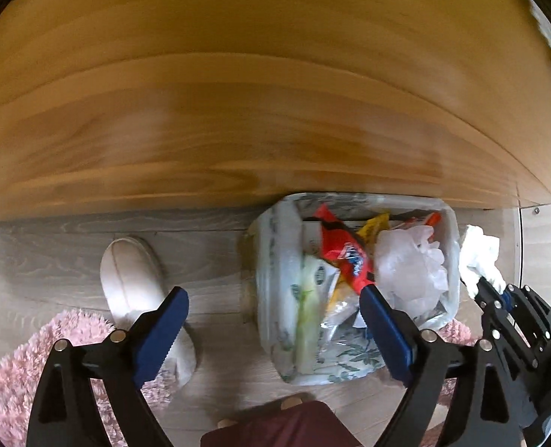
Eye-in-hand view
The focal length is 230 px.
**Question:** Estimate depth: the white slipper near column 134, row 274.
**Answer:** 11.2 inches

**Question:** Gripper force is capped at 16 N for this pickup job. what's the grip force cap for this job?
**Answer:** 16 N

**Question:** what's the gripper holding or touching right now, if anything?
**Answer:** a crumpled white piece, like tissue

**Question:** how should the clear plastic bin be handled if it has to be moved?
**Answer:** Keep it upright and grip it by the rim so the loose contents don't spill.

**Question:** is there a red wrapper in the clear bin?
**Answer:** Yes, a shiny red wrapper is in the bin.

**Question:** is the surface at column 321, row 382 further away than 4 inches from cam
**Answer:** yes

